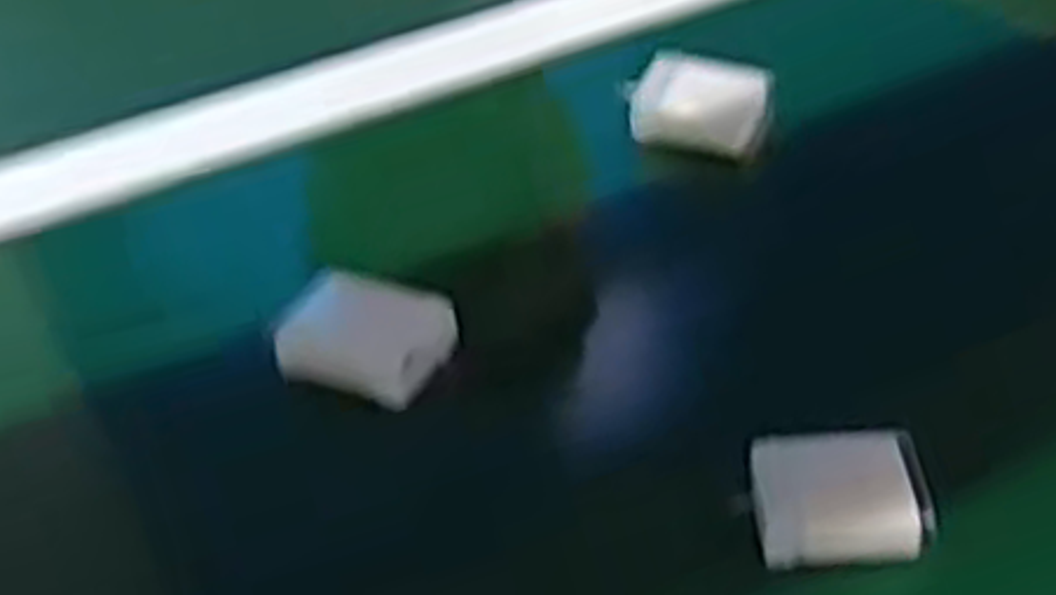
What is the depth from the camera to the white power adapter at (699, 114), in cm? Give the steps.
Edges: (627, 107), (772, 107)
True span across the view ≈ 5.9 cm
Span in pixels = 772 − 627 = 145 px
Focal length ≈ 1550 px
Distance from the camera = focal length × true span / span in pixels = 1550 × 5.9 / 145 = 63.1 cm
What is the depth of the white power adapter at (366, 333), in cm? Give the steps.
Edges: (283, 314), (449, 363)
True span across the view ≈ 5.9 cm
Span in pixels = √((449 − 283)² + (363 − 314)²) = 173 px
Distance from the camera = focal length × true span / span in pixels = 1550 × 5.9 / 173 = 52.9 cm
